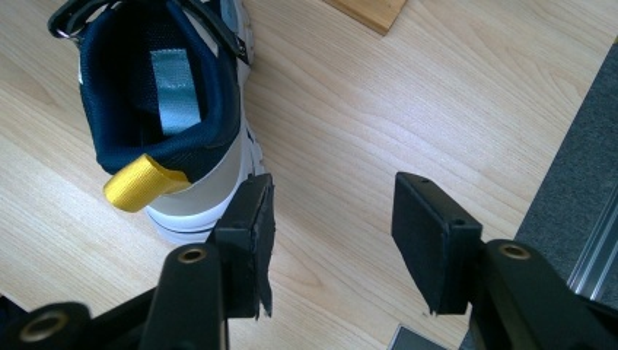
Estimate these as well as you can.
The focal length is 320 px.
(1) Along the viewing direction, how far away is the point at (286, 288)?
Solution: 21.8 cm, roughly.
(2) Under 40 cm from the camera, the point at (232, 131)? (Y/N)
Solution: Y
(3) what depth is the point at (609, 129) at
Solution: The point at (609, 129) sits about 95.4 cm away.
(4) What is the direct line distance between the point at (120, 206) and the point at (284, 299)?
Solution: Roughly 13.8 cm.
(5) Does the point at (19, 140) lie farther from the camera than the point at (120, 206)? (Y/N)
Solution: Y
(6) What's the z-distance of the point at (467, 47) from the camera?
Solution: Somewhere near 25.4 cm.
(7) Tell me the distance from the viewpoint to the point at (284, 299).
Solution: Its depth is about 21.6 cm.
